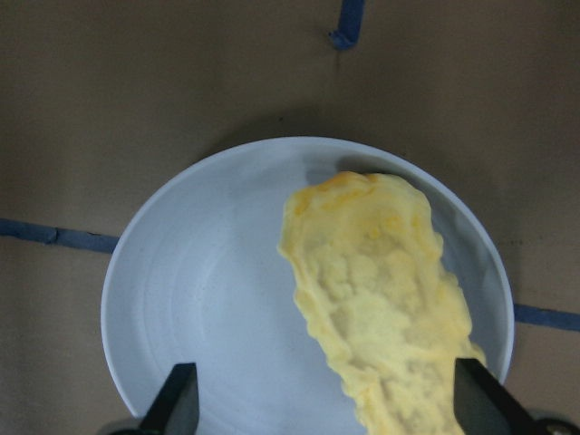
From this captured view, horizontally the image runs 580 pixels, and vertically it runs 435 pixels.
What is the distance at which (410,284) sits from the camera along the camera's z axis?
17.3cm

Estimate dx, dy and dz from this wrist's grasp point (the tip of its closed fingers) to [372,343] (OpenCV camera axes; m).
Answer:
(0.023, -0.003, 0.022)

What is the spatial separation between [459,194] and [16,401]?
0.292 metres

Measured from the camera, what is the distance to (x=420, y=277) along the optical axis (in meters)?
0.173

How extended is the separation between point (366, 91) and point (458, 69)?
0.043 meters

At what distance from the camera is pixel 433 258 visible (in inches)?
6.89

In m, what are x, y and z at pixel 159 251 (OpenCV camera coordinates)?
(-0.068, 0.017, 0.215)

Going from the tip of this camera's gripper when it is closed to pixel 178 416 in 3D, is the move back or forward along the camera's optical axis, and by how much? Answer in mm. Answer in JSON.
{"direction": "back", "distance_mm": 39}

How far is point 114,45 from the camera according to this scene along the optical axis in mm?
204

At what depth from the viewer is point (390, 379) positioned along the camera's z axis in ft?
0.603

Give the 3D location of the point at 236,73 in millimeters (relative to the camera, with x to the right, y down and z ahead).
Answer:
(-27, -69, 204)

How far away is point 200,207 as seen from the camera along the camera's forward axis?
0.687 feet

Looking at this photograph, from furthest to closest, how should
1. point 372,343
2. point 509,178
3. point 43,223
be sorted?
point 43,223 > point 509,178 > point 372,343

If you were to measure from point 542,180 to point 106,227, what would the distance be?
8.90 inches

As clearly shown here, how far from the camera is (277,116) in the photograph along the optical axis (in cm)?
20.8

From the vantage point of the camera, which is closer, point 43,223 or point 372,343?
point 372,343

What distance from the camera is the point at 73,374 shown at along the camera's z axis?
10.04 inches

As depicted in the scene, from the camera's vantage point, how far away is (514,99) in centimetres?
19.8

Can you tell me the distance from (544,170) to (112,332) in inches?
9.00

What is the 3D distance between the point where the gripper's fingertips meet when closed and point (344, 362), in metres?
0.036

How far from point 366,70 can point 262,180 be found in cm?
7.2

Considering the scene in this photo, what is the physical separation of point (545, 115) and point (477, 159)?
36 mm

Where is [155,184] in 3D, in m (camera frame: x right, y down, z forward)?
(-0.071, -0.017, 0.221)

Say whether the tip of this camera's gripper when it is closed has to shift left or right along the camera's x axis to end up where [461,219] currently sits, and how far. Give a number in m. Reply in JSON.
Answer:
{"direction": "right", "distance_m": 0.066}

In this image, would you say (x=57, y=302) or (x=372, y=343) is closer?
(x=372, y=343)

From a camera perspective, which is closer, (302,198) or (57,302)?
(302,198)

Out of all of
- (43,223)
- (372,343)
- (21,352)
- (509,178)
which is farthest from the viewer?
(21,352)
